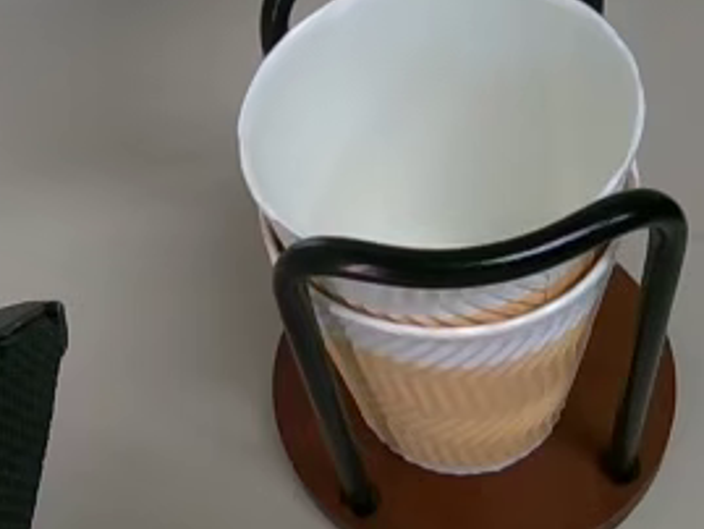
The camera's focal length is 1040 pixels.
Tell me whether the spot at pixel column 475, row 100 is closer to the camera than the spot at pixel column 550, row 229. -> no
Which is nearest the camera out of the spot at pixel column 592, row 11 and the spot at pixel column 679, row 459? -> the spot at pixel column 592, row 11
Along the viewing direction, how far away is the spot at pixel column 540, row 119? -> 21 cm
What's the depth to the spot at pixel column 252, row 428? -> 27 cm
